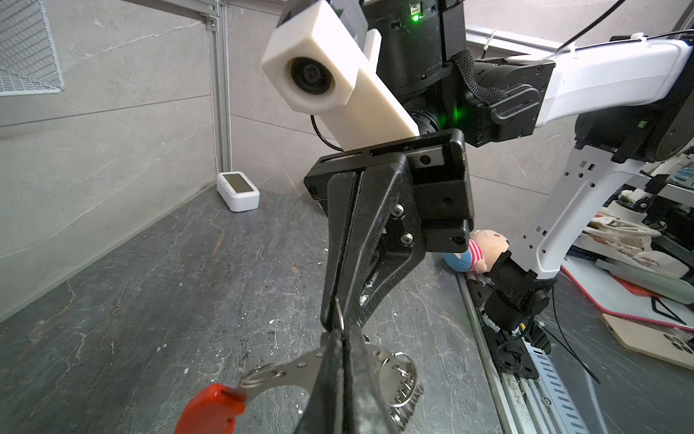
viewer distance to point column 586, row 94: 246 millimeters
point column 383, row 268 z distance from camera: 141 millimeters
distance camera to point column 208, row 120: 679 millimeters
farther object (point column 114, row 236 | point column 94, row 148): point column 114, row 236
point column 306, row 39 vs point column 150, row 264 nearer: point column 306, row 39
